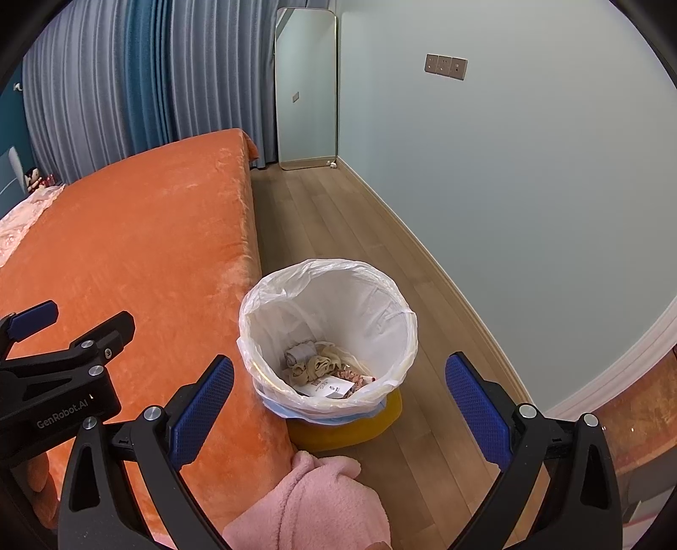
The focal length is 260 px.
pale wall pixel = (529, 191)
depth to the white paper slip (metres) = 0.477
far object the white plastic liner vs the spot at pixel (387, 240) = spot at pixel (387, 240)
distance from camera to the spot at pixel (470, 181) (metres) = 0.849
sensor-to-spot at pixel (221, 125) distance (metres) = 1.595
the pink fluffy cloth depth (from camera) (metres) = 0.215
